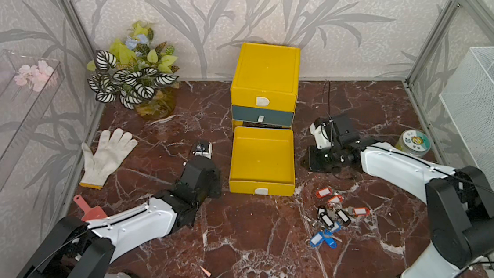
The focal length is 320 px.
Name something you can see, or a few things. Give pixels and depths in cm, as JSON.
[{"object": "pink artificial flower", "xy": [37, 75], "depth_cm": 78.3}, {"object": "white work glove", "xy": [113, 147], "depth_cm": 103.6}, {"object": "artificial potted plant", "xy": [138, 72], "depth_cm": 87.9}]
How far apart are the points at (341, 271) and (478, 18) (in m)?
0.78
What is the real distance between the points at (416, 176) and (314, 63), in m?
0.74
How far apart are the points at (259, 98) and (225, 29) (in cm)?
32.9
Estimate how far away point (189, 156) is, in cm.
102.1
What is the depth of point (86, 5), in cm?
102.1
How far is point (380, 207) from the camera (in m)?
0.92
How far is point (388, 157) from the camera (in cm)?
60.8
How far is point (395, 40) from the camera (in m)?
1.15
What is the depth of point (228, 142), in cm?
105.4
